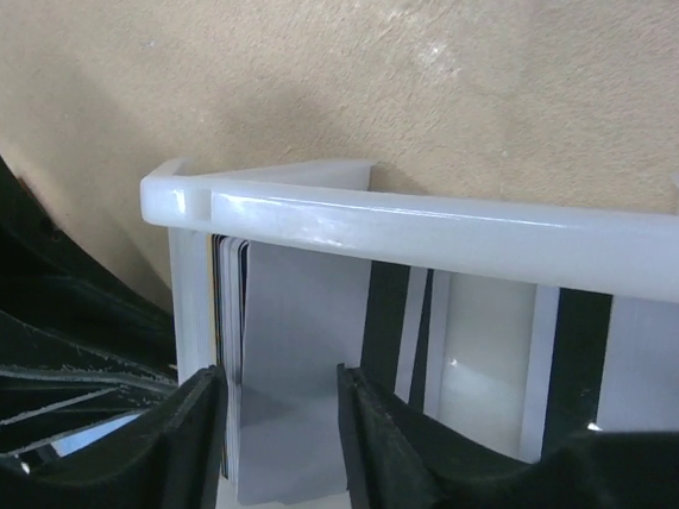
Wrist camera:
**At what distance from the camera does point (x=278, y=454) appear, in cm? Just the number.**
14.7

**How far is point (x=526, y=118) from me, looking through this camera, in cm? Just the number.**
14.5

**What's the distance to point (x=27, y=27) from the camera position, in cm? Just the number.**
22.4

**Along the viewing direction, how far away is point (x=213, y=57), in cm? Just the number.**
18.4

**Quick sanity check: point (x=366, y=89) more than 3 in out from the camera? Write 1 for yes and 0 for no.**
1

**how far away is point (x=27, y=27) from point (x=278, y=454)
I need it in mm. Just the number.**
220

